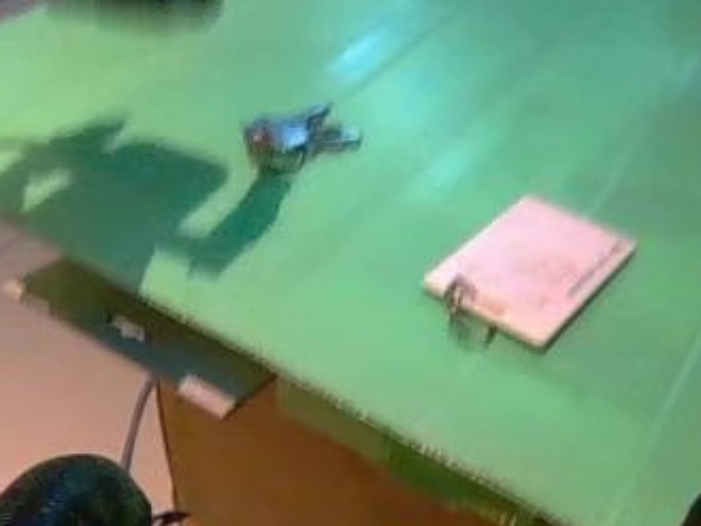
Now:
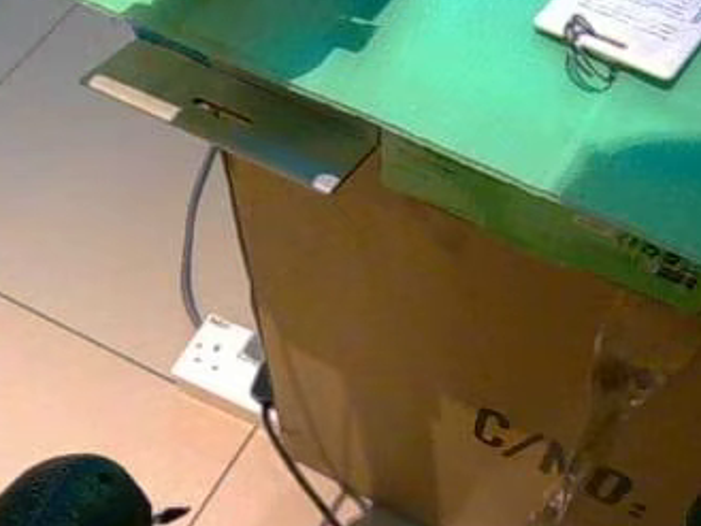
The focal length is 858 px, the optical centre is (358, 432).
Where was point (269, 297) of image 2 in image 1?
[189, 501]
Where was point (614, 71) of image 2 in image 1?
[492, 333]
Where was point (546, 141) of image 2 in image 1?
[422, 390]
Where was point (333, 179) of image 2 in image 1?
[227, 404]
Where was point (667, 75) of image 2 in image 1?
[541, 341]
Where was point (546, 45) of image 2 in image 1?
[429, 304]
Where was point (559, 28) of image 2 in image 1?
[442, 290]
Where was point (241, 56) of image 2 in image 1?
[143, 288]
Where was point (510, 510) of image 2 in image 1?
out of view
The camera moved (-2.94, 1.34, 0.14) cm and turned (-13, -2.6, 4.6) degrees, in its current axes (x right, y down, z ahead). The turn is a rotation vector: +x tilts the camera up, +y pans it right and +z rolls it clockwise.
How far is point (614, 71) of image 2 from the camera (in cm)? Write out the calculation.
Match in image 1: (492, 333)
Lens distortion: small
Corrected for the turn = (492, 333) rotated by (13, 2.6, -4.6) degrees = (524, 112)
Shift in x = 524 - 614 = -90 px
Pixels from centre = 524 - 358 = 166 px
Depth = (focal length * move right - pixels from centre * move ahead) / shift = (858 * (-2.94) - 166 * 0.14) / (-90) = (-2522.52 - 23.24) / (-90) = -2545.76 / (-90) = 28.3 cm
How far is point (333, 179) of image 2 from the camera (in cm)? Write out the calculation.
Match in image 1: (227, 404)
Lens distortion: small
Corrected for the turn = (227, 404) rotated by (13, 2.6, -4.6) degrees = (253, 215)
Shift in x = 253 - 333 = -80 px
Pixels from centre = 253 - 358 = -105 px
Depth = (focal length * move right - pixels from centre * move ahead) / shift = (858 * (-2.94) - (-105) * 0.14) / (-80) = (-2522.52 - (-14.7)) / (-80) = -2507.82 / (-80) = 31.3 cm
